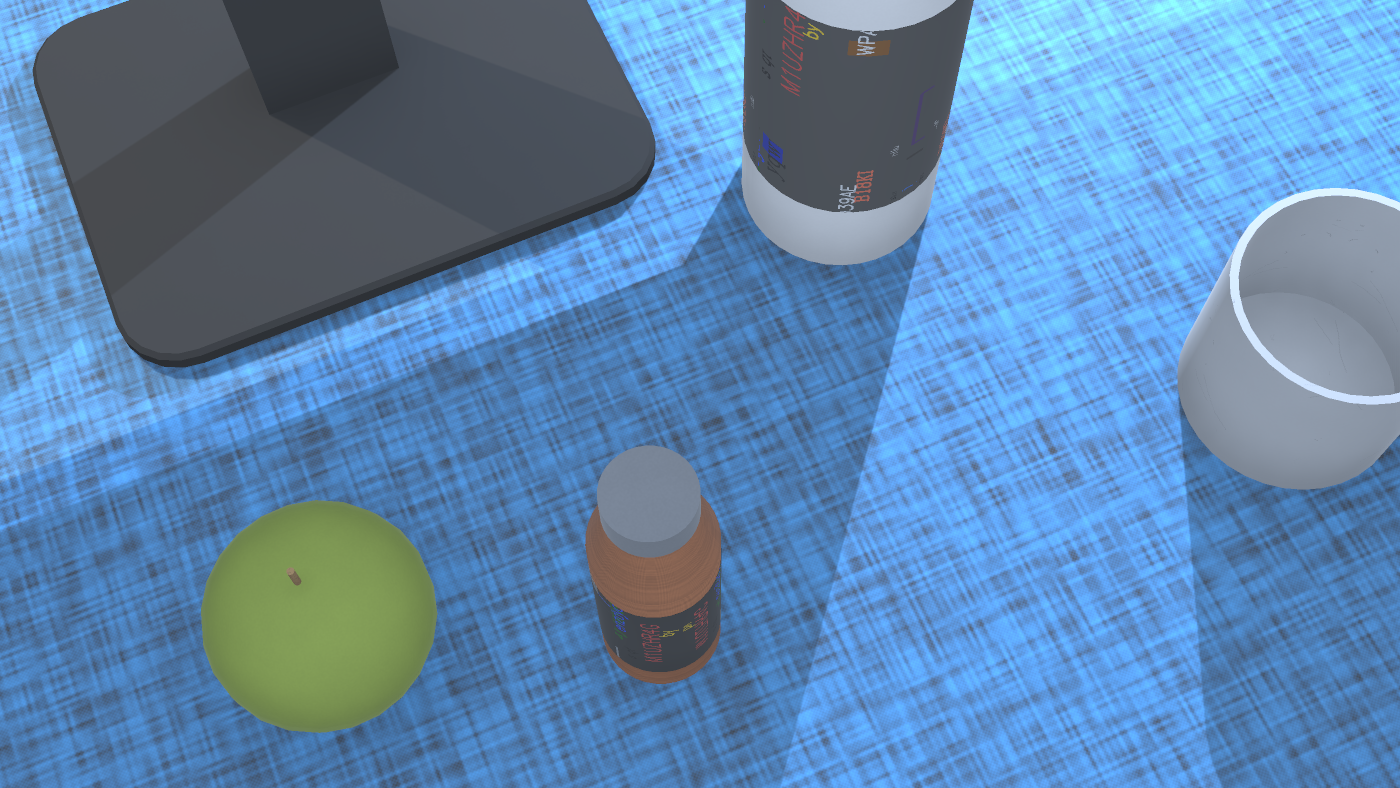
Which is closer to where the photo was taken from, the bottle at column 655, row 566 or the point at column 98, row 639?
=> The bottle at column 655, row 566 is closer to the camera.
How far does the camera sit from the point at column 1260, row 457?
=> Roughly 631 millimetres from the viewpoint.
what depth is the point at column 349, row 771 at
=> That's 605 millimetres.
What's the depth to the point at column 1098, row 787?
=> Its depth is about 600 millimetres.
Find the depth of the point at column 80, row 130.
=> The point at column 80, row 130 sits about 703 millimetres away.
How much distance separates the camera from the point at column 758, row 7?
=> 574 millimetres.
